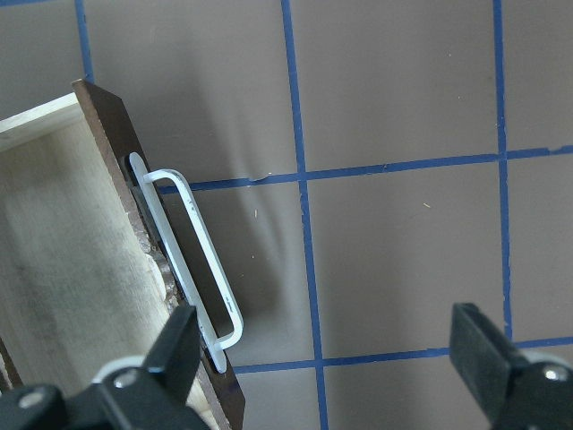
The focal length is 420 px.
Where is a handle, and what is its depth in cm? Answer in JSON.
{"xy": [216, 344], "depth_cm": 36.0}
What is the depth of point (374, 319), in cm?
51.7
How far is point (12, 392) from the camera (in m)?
0.094
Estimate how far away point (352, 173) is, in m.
0.496
